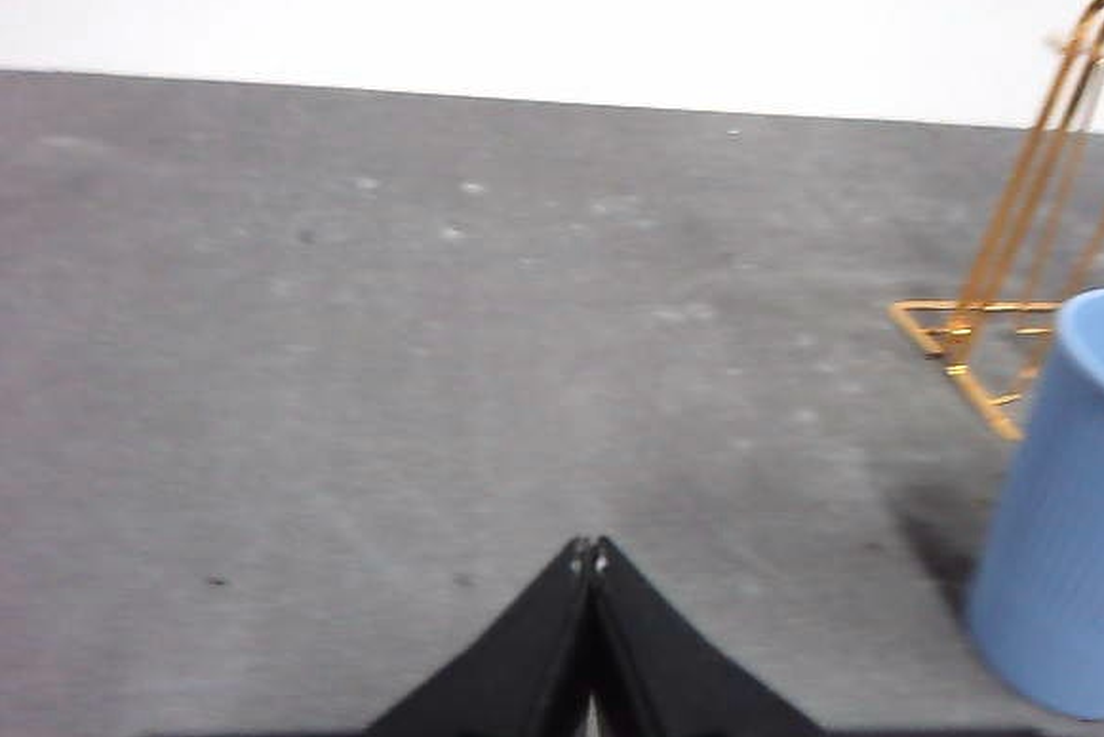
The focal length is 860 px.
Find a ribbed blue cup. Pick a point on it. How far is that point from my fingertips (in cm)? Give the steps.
Where the fingertips would meet: at (588, 566), depth ~ 13.3 cm
Ribbed blue cup: at (1076, 598), depth ~ 23.9 cm
Ahead = object depth - fingertip depth = 23.9 - 13.3 = 10.6 cm
Right of the fingertips ~ 13.4 cm
Down from the fingertips ~ 3.0 cm
Distance = sqrt(ahead**2 + right**2 + down**2) = sqrt(10.6**2 + 13.4**2 + 3.0**2) = 17.3 cm
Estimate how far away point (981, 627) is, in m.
0.28
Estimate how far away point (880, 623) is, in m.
0.28
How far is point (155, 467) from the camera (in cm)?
30.1
